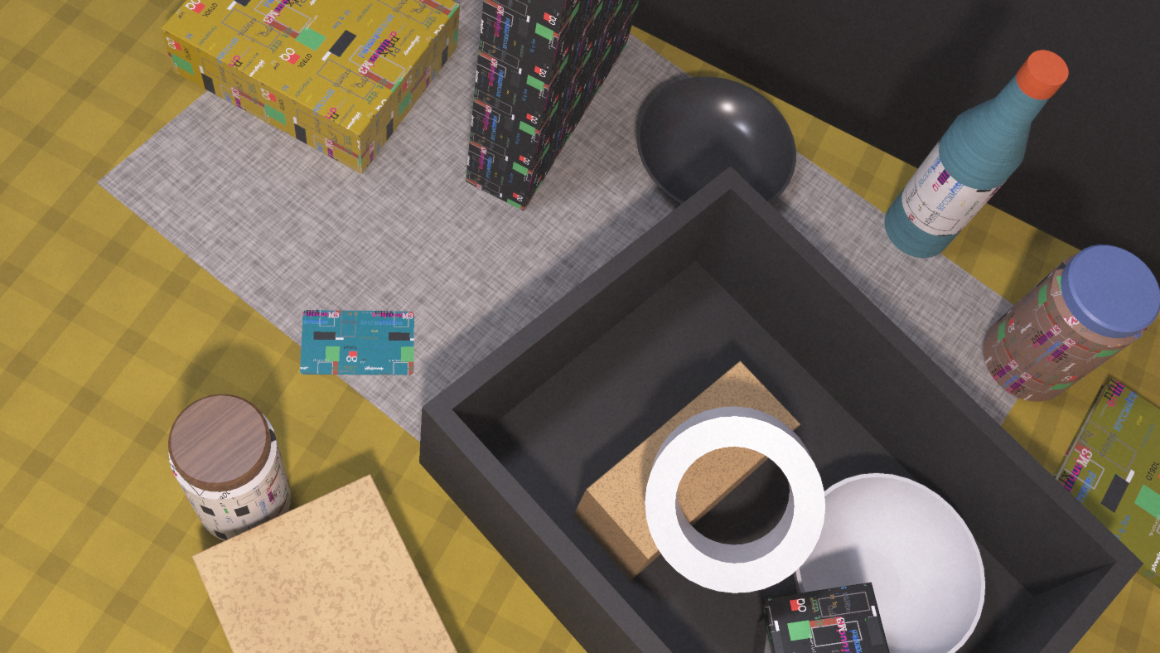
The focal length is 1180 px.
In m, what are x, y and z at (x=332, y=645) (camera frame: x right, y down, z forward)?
(-0.159, 0.205, 0.760)

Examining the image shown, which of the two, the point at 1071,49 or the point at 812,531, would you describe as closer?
the point at 812,531

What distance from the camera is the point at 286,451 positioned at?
2.878ft

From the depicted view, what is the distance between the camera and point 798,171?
1.04 metres

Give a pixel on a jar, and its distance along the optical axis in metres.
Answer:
(229,464), 0.727 metres

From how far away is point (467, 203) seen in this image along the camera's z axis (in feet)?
3.23

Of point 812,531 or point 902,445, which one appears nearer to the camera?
point 812,531

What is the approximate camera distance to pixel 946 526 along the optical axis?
87.8 cm

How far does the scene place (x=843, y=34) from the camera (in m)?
1.34

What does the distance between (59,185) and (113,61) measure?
0.12 metres

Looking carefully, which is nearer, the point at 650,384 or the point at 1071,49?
the point at 650,384

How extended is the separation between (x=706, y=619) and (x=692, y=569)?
0.386 ft

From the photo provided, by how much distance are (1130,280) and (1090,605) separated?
0.24 metres

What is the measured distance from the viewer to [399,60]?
3.154 ft

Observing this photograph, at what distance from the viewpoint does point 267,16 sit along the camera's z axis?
0.96 metres

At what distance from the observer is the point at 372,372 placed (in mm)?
910

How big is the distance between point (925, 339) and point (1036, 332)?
103 millimetres

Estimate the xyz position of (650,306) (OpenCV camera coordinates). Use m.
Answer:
(0.058, -0.017, 0.965)
